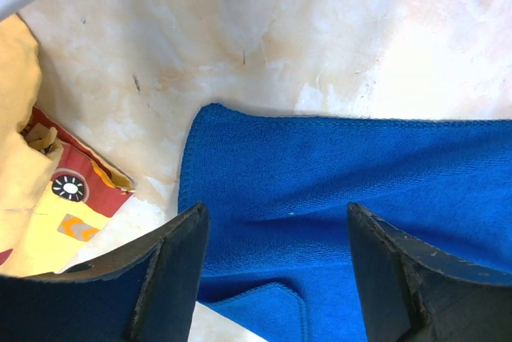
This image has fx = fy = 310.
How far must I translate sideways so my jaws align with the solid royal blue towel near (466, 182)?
11.9 cm right
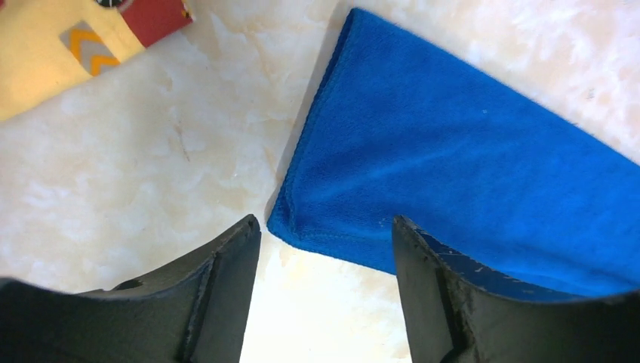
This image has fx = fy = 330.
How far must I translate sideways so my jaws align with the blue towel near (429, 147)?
7.1 cm right
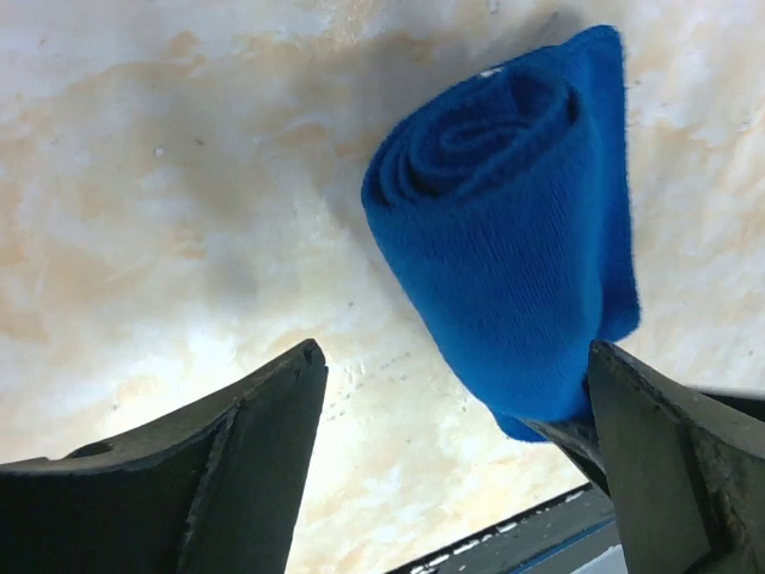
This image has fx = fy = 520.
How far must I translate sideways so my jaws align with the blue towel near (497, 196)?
1.1 cm right
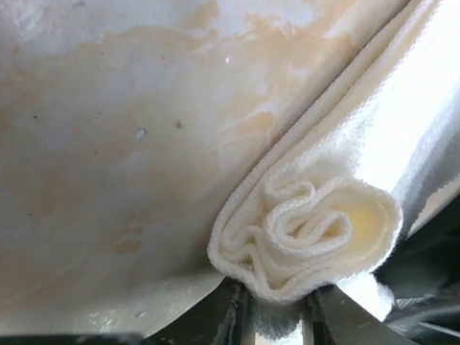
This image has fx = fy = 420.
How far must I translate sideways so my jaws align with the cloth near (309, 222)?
0.9 cm right
